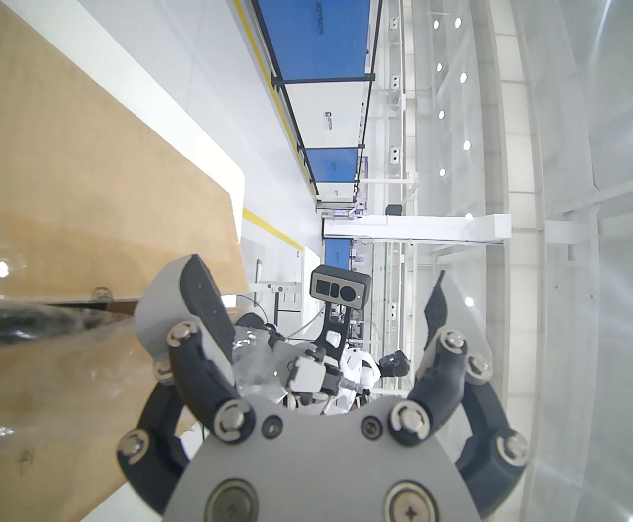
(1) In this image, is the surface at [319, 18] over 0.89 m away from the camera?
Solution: yes
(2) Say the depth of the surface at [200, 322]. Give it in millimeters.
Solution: 76 mm
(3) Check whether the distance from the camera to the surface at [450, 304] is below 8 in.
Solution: yes
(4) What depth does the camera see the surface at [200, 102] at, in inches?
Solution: 55.2 in
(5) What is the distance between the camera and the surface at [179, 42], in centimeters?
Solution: 116.6 cm
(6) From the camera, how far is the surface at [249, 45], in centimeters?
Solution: 194.3 cm
